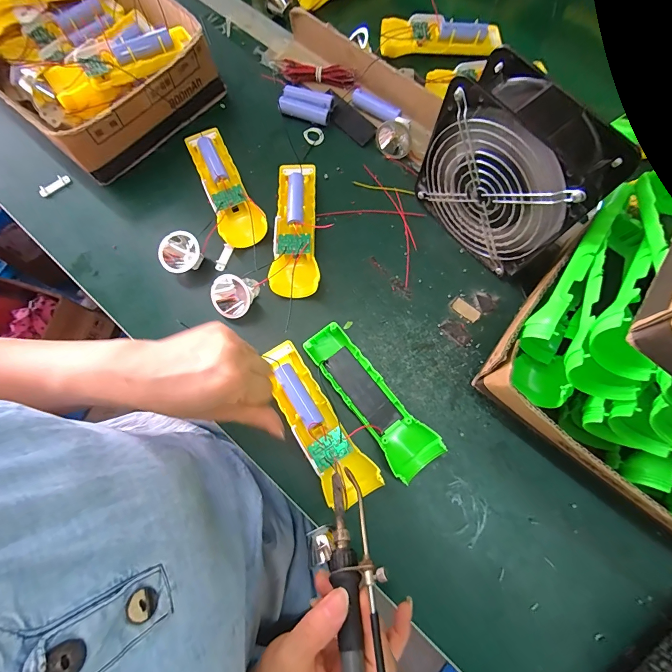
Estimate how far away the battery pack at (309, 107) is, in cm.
43.5
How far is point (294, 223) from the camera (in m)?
0.368
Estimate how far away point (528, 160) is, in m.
0.294
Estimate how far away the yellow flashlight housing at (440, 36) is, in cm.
46.5
